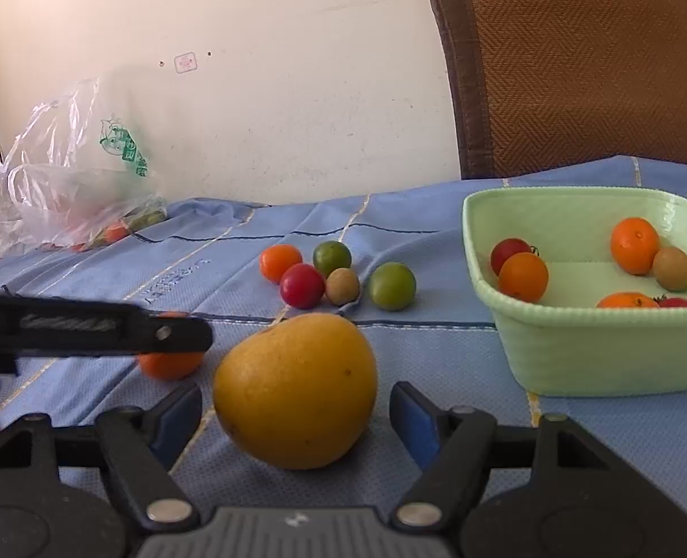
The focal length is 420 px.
the pale green plastic basin at 605,346 to the large yellow citrus fruit at 295,388 dist: 11.4 centimetres
the large yellow citrus fruit at 295,388 z-depth: 12.1 centimetres
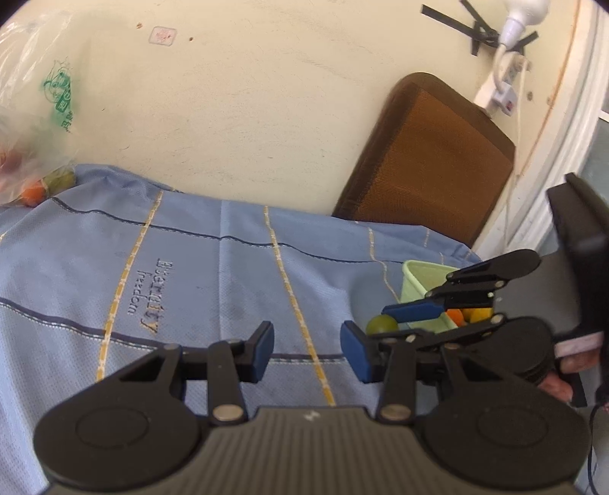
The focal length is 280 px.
the light-blue woven cloth at 228,267 to the spot at pixel 374,81 dist: 32.1 centimetres
the light-blue woven cloth at 228,267 z-depth: 27.2 centimetres
